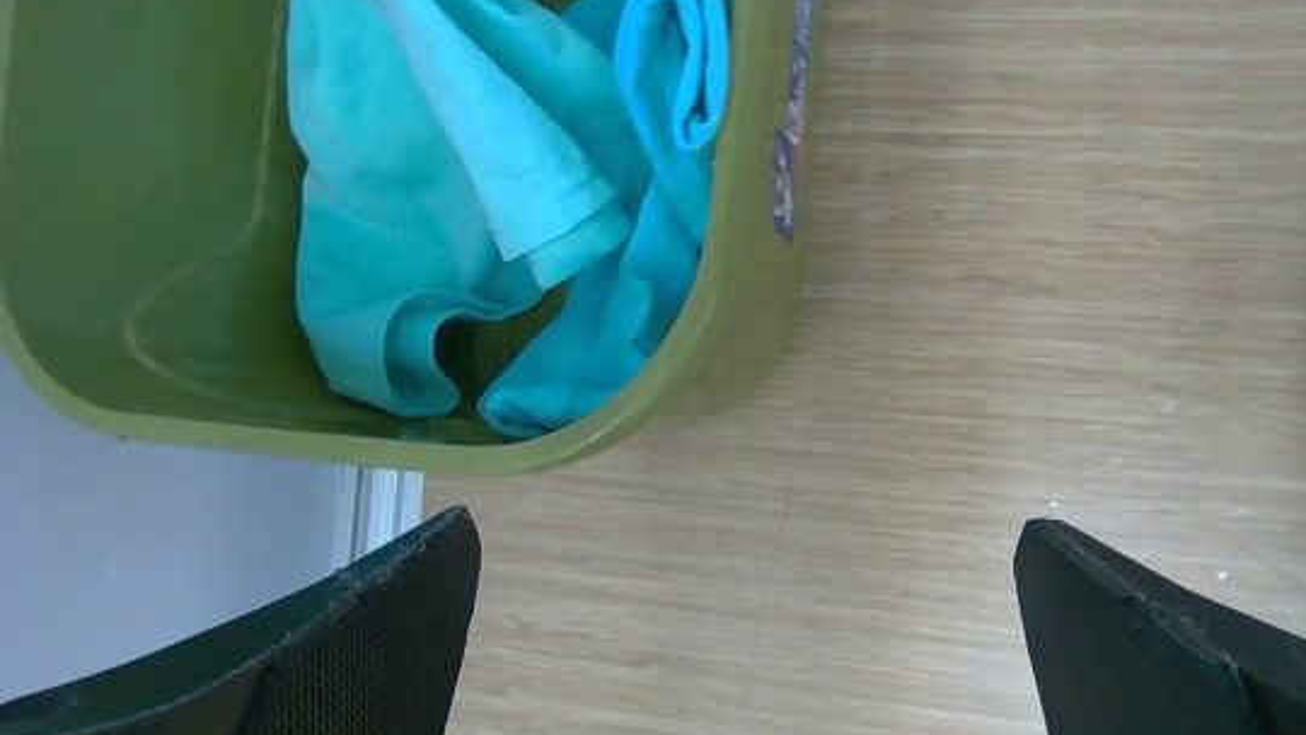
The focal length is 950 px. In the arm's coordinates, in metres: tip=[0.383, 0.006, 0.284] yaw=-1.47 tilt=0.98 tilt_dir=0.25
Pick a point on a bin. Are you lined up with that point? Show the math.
Bin: at (146, 320)
Spot straight below the gripper: (893, 512)
Offset right in the picture ≈ -0.278 m
Offset up in the picture ≈ 0.074 m
Picture right, in the arm's axes = (cos(yaw), sin(yaw)) = (cos(-1.47), sin(-1.47)) = (0.101, -0.995)
Picture up, in the arm's axes = (-sin(yaw), cos(yaw)) = (0.995, 0.101)
Move = offset right × picture right + offset up × picture up = -0.278 × (0.101, -0.995) + 0.074 × (0.995, 0.101) = (0.046, 0.284) m
Target = tip + move = (0.383, 0.006) + (0.046, 0.284) = (0.429, 0.290) m
Length of the move = √(0.046² + 0.284²) = 0.288 m
Lined up (within 0.02 m)? 0.288 ≥ 0.02, so no
